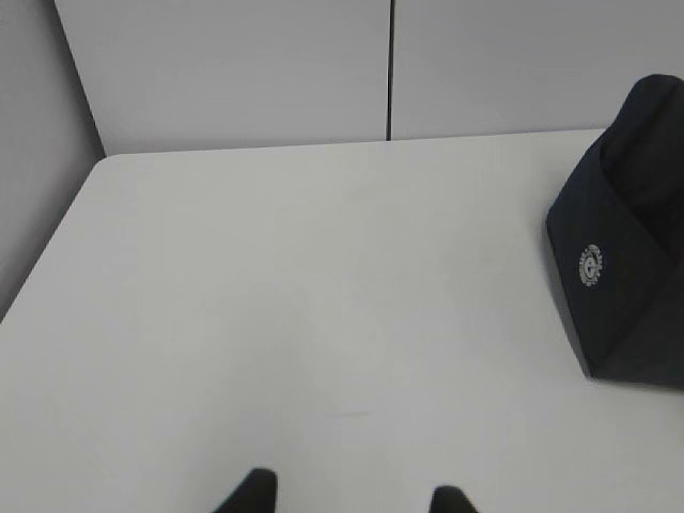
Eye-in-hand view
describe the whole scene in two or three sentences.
a white surface fills most of the view, with pale grey panels behind it and along the left side. a dark fabric item, maybe a bag, with a pale round emblem sits on the right and is partly cut off by the edge of the photo. two dark gripper tips poke in from the bottom, and nothing is between them.
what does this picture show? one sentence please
a mostly empty white tabletop with a dark fabric item at the right edge and two dark gripper tips at the bottom.
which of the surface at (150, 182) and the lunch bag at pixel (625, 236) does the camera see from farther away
The surface at (150, 182)
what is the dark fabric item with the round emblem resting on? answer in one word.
table
